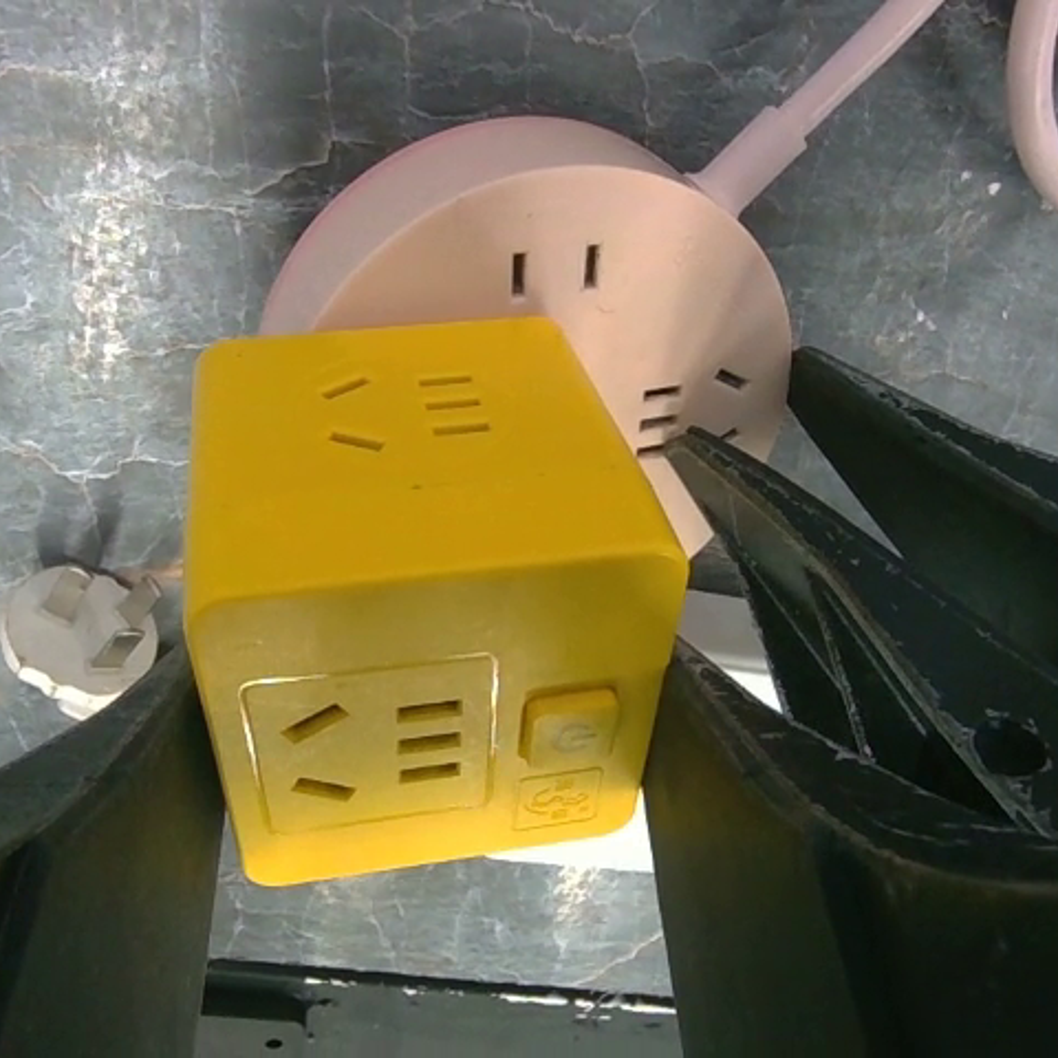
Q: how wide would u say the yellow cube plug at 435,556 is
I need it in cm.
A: 5.6
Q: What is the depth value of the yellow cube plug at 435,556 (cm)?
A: 10.6
